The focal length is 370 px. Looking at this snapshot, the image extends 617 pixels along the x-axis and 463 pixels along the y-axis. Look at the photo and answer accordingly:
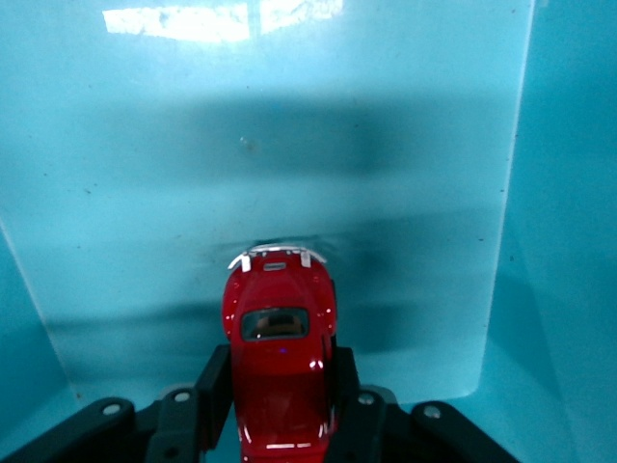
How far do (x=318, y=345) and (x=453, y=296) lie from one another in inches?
3.40

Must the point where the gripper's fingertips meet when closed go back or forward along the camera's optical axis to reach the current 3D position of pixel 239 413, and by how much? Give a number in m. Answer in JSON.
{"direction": "back", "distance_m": 0.029}

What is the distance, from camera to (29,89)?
0.459 ft

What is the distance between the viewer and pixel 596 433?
0.139m

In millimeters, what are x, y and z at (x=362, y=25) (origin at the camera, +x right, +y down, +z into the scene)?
(19, -78, 139)

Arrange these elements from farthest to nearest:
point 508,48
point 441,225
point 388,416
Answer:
point 441,225
point 508,48
point 388,416

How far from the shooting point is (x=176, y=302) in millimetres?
180

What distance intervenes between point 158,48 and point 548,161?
6.12 inches

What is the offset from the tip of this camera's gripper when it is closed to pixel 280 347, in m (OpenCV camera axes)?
(0.000, -0.018, -0.028)

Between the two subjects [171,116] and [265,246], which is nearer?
[171,116]

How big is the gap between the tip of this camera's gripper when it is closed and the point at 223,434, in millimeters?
62

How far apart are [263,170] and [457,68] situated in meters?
0.088

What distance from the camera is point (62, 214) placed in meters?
0.160

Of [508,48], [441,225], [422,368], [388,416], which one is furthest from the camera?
[422,368]

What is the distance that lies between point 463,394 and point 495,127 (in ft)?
0.498

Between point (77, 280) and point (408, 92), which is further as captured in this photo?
point (77, 280)

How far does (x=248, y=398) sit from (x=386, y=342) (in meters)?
0.089

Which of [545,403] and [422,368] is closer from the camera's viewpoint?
[545,403]

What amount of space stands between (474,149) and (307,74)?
0.077 m

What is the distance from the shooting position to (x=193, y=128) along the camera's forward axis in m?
0.149

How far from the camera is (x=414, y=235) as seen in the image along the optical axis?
174mm

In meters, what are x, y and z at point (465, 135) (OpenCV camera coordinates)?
(0.065, -0.041, 0.156)

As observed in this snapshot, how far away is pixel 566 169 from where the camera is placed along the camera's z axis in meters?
0.137

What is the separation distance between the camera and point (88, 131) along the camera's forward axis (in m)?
0.147

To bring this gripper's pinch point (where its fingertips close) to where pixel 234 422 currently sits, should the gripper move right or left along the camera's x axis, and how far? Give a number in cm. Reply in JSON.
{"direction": "left", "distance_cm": 2.7}

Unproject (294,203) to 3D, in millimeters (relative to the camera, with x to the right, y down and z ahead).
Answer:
(-7, -13, 164)

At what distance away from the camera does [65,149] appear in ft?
0.490
